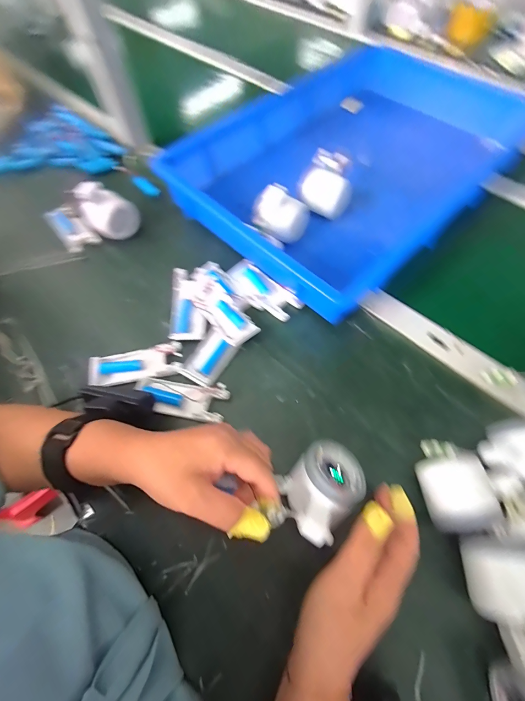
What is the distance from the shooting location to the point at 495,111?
0.552 metres

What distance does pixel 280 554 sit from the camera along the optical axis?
294 mm

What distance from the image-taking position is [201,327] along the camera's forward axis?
408 millimetres

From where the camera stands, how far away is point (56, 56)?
0.948 meters

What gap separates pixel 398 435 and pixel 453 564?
0.123m

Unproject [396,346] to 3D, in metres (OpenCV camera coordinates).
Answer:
(0.173, -0.005, 0.390)

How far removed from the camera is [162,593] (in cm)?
28.4

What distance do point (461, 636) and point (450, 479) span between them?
128 millimetres

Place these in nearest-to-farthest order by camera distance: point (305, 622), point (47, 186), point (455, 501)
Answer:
1. point (305, 622)
2. point (455, 501)
3. point (47, 186)

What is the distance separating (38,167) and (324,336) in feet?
1.976

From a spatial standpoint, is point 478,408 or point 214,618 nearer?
point 214,618

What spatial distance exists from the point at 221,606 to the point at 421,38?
118.1 centimetres

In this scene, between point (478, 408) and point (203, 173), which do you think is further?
point (203, 173)

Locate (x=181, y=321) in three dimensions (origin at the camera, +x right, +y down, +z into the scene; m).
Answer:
(-0.105, -0.039, 0.407)

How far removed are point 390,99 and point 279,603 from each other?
33.31 inches

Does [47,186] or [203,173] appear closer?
[203,173]

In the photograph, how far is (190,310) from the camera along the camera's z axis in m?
0.409

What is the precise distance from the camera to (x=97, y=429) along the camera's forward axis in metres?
0.268

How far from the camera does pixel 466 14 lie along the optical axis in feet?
2.490

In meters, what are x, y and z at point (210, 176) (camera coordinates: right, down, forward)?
(-0.084, -0.286, 0.507)

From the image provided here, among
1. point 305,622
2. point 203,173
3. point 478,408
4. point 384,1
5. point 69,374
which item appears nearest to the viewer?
point 305,622

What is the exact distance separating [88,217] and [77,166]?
19.2 cm

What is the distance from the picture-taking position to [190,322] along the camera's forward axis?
408 mm
